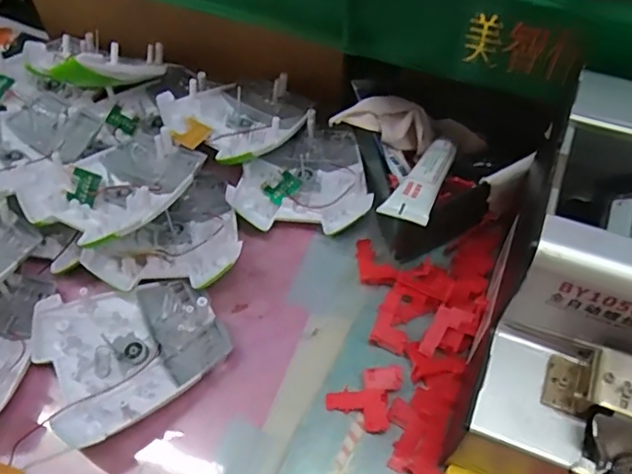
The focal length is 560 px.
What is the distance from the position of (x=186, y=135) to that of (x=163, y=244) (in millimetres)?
85

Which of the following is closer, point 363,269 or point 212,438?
point 212,438

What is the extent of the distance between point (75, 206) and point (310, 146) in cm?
17.7

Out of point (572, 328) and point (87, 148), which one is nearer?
point (572, 328)

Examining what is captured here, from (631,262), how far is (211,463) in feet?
0.80

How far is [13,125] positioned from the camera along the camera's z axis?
417mm

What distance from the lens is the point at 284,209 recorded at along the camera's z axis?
1.323ft

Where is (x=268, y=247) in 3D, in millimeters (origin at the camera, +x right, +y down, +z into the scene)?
(-34, 8, 404)

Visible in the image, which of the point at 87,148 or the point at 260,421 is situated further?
the point at 87,148

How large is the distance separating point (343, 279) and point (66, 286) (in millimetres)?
192

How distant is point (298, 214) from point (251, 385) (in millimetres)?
125

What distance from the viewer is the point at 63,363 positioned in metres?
0.35

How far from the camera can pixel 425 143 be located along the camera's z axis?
1.310 ft

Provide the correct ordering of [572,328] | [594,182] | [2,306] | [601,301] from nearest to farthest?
1. [601,301]
2. [572,328]
3. [594,182]
4. [2,306]

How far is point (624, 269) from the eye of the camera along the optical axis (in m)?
0.22

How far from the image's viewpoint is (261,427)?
334 millimetres

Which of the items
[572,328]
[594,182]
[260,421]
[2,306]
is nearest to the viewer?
[572,328]

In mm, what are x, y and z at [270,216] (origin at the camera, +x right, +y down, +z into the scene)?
(-32, -15, 401)

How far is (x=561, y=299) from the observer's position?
0.792ft

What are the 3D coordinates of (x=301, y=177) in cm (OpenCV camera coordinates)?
(-1.1, -4.4, 41.9)

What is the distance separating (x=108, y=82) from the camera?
450 millimetres

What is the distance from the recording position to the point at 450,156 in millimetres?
384

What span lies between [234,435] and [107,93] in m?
0.29
